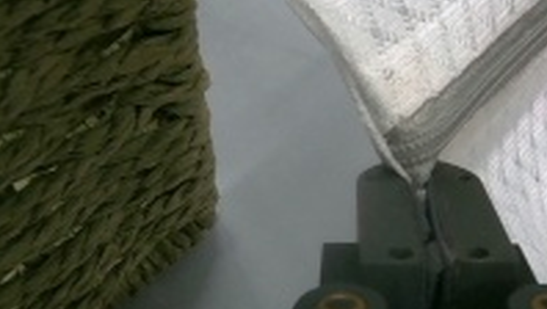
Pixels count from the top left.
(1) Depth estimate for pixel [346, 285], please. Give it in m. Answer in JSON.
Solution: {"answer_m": 0.077}
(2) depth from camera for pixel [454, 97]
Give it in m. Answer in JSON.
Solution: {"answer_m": 0.128}
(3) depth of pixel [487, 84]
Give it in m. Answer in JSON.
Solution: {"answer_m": 0.139}
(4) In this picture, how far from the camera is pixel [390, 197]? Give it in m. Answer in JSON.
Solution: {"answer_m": 0.102}
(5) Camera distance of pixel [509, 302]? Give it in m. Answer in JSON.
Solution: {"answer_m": 0.069}
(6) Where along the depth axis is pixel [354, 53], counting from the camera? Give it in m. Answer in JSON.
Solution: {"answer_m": 0.121}
